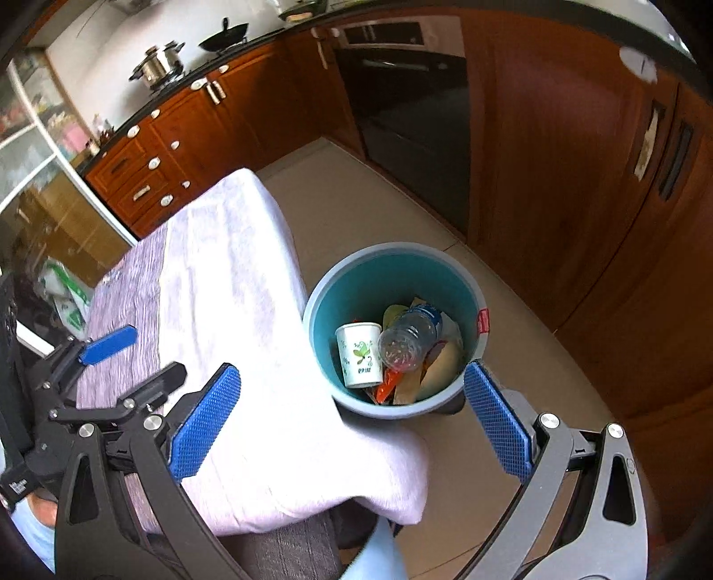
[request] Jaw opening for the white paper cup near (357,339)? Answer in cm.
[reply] 5.2
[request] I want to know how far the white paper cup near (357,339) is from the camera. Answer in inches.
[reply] 14.4
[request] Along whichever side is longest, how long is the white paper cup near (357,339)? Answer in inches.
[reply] 3.5
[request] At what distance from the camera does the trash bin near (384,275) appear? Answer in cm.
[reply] 42.6
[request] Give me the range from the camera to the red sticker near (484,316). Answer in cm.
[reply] 29.4
